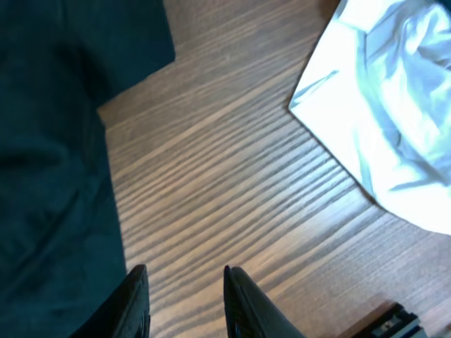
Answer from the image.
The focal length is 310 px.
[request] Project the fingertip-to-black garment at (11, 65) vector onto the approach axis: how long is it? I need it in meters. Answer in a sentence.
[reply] The along-axis distance from the fingertips to the black garment at (11, 65) works out to 0.107 m.
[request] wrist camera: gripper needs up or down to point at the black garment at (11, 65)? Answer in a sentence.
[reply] Judging by the wrist camera, the tool tip reaches alignment with the black garment at (11, 65) by moving up.
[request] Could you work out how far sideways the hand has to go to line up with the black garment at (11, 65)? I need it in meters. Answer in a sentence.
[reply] The side offset from the fingertips to the black garment at (11, 65) works out to 0.103 m left.
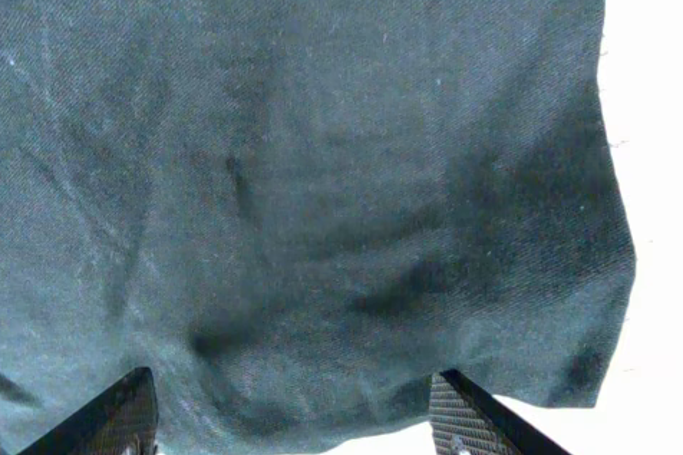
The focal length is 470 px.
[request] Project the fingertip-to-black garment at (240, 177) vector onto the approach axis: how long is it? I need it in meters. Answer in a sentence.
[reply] The along-axis distance from the fingertips to the black garment works out to 0.020 m.
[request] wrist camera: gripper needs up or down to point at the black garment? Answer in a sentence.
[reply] Judging by the wrist camera, the tool tip reaches alignment with the black garment by moving up.
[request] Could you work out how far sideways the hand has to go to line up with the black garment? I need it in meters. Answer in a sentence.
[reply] The side offset from the fingertips to the black garment works out to 0.013 m left.
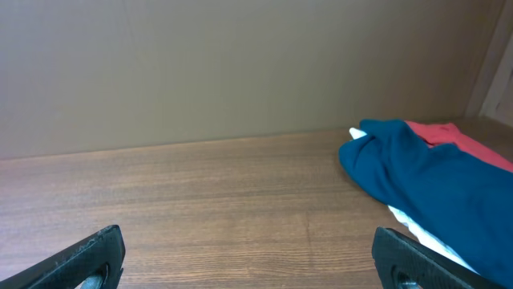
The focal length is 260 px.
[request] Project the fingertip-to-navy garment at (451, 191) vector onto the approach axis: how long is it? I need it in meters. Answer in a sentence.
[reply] The along-axis distance from the fingertips to the navy garment works out to 0.196 m.
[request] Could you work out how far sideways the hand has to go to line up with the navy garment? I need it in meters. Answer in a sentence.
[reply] The side offset from the fingertips to the navy garment works out to 0.243 m right.
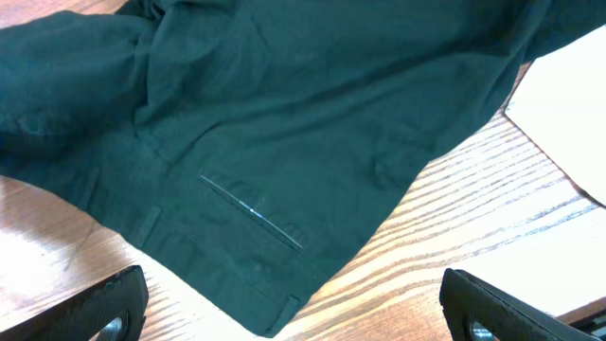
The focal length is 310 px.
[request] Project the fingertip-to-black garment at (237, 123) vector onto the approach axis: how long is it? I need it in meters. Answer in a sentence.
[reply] The along-axis distance from the fingertips to the black garment works out to 0.236 m.
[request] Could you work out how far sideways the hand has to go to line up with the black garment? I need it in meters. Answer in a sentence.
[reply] The side offset from the fingertips to the black garment works out to 0.066 m left.
